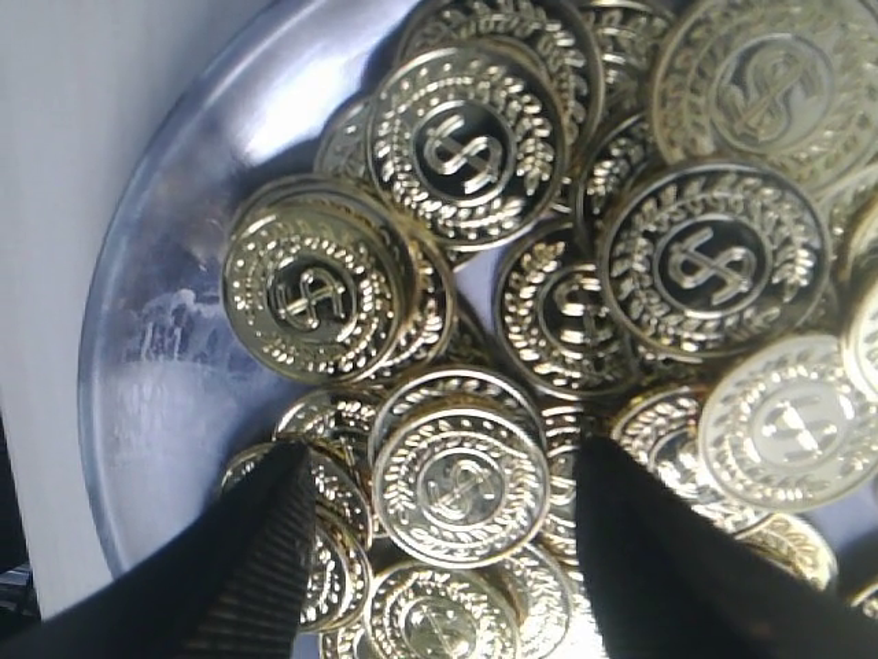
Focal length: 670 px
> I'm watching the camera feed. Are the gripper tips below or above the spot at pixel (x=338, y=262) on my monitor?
Below
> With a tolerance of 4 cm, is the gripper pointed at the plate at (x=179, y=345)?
No
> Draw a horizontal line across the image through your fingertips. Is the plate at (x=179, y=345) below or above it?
Above
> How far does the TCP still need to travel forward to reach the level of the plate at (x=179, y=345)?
Approx. 0.9 in
